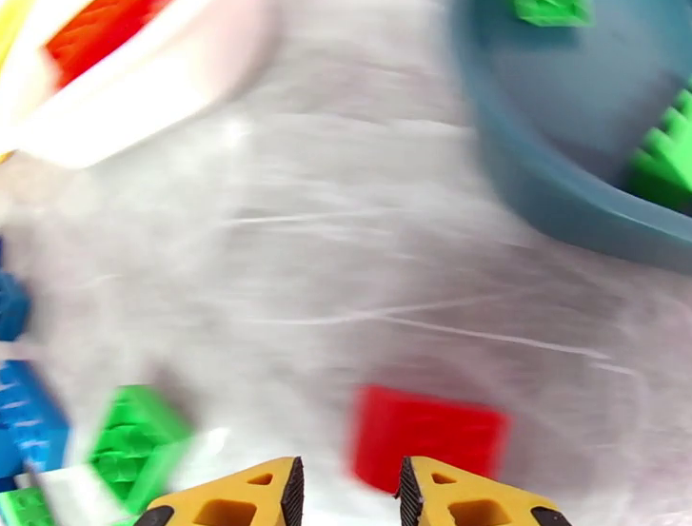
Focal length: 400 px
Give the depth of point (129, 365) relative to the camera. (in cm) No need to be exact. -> 16 cm
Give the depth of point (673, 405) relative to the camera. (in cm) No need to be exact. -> 10 cm
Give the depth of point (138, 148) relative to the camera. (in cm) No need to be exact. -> 18 cm
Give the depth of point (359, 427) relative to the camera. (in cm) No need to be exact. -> 11 cm
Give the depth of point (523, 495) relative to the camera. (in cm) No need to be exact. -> 6 cm
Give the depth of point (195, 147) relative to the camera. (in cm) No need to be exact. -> 17 cm
